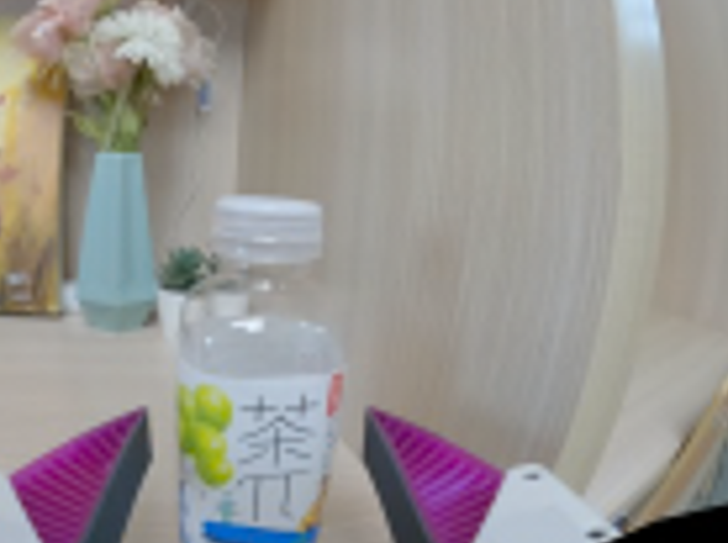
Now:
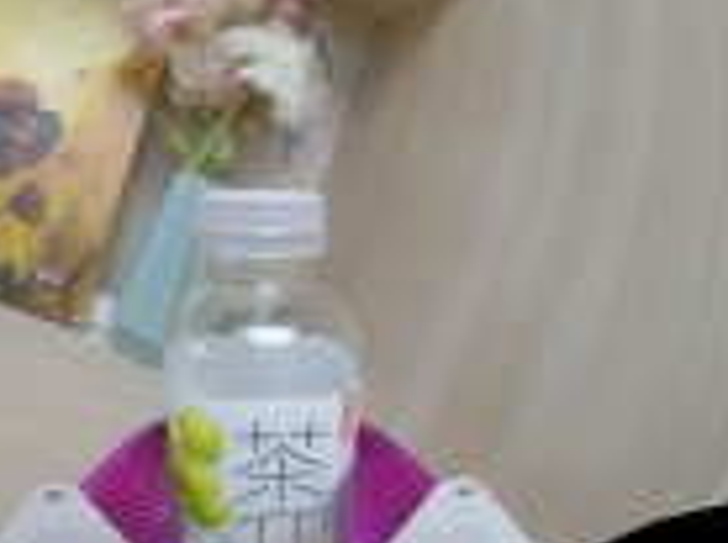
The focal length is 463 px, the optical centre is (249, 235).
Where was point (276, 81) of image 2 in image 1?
[147, 49]
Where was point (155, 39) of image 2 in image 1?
[47, 49]
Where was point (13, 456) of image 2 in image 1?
[2, 419]
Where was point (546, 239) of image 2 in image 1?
[387, 98]
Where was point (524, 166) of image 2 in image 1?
[360, 44]
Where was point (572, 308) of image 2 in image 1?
[418, 147]
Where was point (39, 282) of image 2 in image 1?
[11, 286]
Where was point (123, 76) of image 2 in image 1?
[35, 89]
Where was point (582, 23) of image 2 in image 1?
out of view
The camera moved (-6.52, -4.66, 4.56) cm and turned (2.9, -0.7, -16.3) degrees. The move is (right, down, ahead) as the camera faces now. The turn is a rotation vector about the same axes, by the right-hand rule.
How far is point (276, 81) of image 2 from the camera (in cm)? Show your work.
Same point in image 1: (147, 49)
Lens distortion: too large to triangulate
Depth by eye ≈ 38.2 cm
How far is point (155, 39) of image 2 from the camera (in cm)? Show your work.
Same point in image 1: (47, 49)
Lens distortion: too large to triangulate
Depth by eye ≈ 42.3 cm
